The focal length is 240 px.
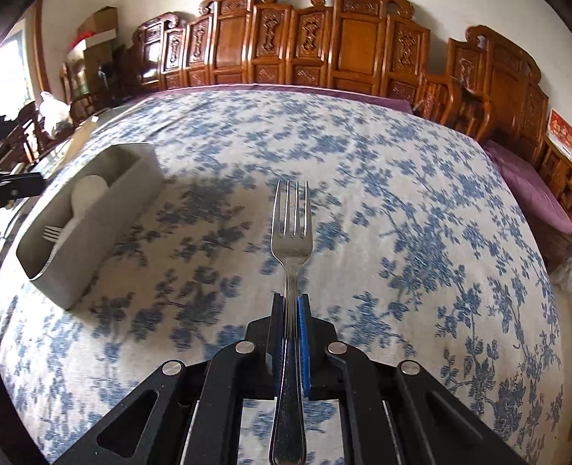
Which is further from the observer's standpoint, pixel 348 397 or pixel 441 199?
pixel 441 199

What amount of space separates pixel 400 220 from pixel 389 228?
0.021 metres

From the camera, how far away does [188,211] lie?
0.761 feet

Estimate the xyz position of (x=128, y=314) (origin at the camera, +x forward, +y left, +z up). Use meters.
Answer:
(0.153, 0.130, -0.065)

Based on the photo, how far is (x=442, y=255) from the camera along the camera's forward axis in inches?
7.50

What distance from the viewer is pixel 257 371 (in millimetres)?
70

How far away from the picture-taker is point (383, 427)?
0.134 ft

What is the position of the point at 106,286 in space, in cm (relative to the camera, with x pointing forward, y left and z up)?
(16.8, 16.8, -4.7)

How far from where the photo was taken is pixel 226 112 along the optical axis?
1.442 feet

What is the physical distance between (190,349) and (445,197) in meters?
0.323

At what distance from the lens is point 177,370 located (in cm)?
6.2

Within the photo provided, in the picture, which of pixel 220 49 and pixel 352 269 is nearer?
pixel 352 269

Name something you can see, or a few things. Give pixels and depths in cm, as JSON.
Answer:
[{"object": "shiny steel fork", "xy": [292, 247], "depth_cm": 15.2}]

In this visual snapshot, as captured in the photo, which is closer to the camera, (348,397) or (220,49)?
(348,397)

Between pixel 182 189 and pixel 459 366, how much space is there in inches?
12.92

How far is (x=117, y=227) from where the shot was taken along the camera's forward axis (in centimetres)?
19.8

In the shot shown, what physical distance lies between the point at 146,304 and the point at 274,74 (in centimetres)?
128.8

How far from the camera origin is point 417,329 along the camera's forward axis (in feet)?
0.477
